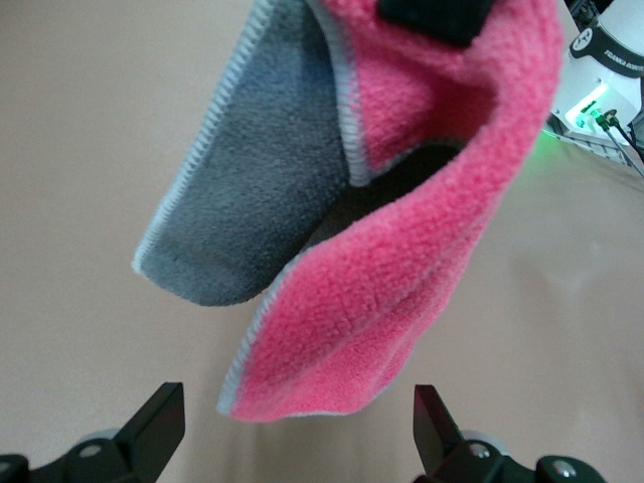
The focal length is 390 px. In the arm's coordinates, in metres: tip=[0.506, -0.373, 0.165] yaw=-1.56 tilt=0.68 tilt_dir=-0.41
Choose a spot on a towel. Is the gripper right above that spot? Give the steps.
Towel: pixel (403, 272)
Going straight down, the gripper lands at: (300, 393)
Gap right in the image ≈ 0.001 m
Gap up in the image ≈ 0.011 m
Image right, in the arm's axes = (cos(yaw), sin(yaw)) = (cos(-1.56), sin(-1.56)) = (0.011, -1.000)
Image up, in the arm's axes = (-sin(yaw), cos(yaw)) = (1.000, 0.011)
Move = gap right * image right + gap up * image up = 0.001 * (0.011, -1.000) + 0.011 * (1.000, 0.011) = (0.011, -0.001) m
Goal = tip + move = (0.506, -0.373) + (0.011, -0.001) = (0.517, -0.374) m
Distance to move = sqrt(0.011^2 + (-0.001)^2) = 0.011 m
Lined up (within 0.02 m)? 0.011 < 0.02, so yes
